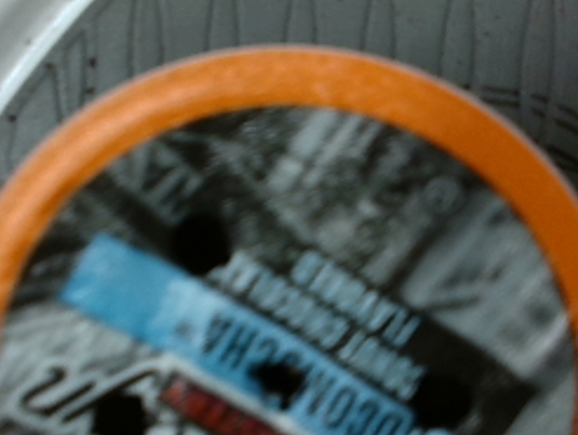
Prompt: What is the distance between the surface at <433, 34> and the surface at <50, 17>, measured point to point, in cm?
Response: Roughly 4.9 cm

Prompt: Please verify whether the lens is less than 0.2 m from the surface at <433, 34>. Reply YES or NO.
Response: YES

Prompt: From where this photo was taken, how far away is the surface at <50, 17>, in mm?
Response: Roughly 92 mm

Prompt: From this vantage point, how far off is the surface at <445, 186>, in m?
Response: Roughly 0.052 m

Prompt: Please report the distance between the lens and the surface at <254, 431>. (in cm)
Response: Roughly 5.5 cm

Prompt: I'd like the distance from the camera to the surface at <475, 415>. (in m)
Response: Roughly 0.054 m

